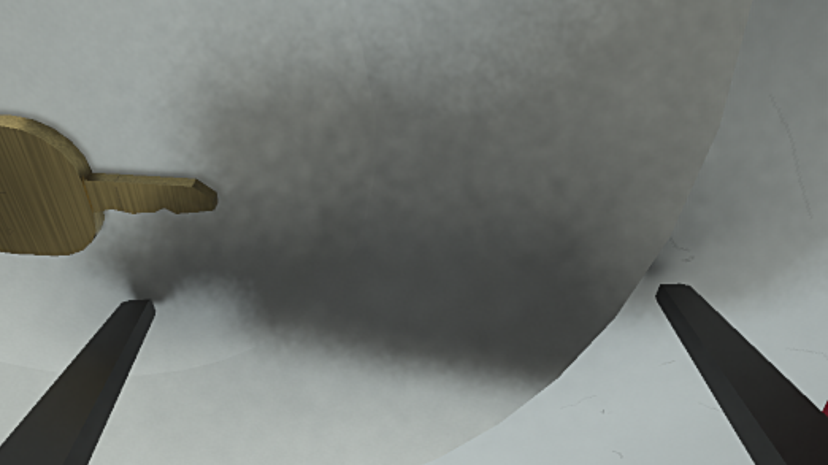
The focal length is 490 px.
Relative to the gripper, how far over to the left or right is the key, in millimeters? Tell me briefly.
Answer:
Best guess: 59 millimeters to the left.
Relative to the gripper, how far over to the left or right is the plate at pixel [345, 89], in millimeters? Tell me briefly.
Answer:
Best guess: 10 millimeters to the left.
Relative to the gripper, how far over to the left or right is the spot at pixel [768, 99], in millimeters? Tell me briefly.
Answer:
Best guess: 57 millimeters to the right.
In this picture, how far from the camera is the spot at pixel [768, 99], in millimeters? Tell me briefly.
Answer:
Estimated at 78 millimeters.
